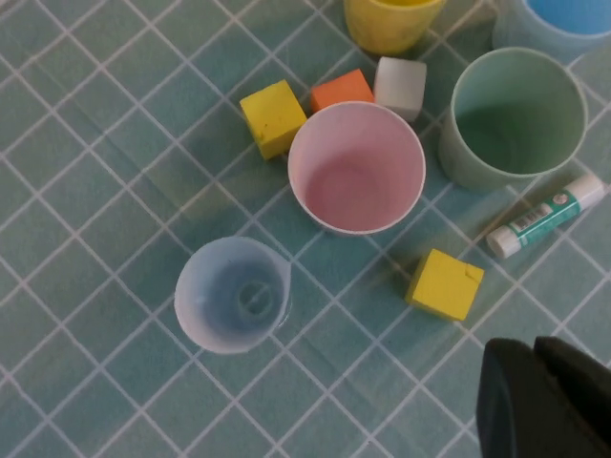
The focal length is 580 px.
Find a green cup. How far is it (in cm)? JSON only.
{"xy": [516, 121], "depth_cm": 38.5}
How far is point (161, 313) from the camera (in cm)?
39.5
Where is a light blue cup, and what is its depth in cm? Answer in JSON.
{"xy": [234, 283], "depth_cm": 36.2}
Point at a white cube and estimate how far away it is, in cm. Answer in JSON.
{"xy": [399, 78], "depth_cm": 39.3}
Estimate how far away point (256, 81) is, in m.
0.42
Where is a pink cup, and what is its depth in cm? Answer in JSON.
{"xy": [357, 169], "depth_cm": 39.6}
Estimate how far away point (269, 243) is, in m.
0.40
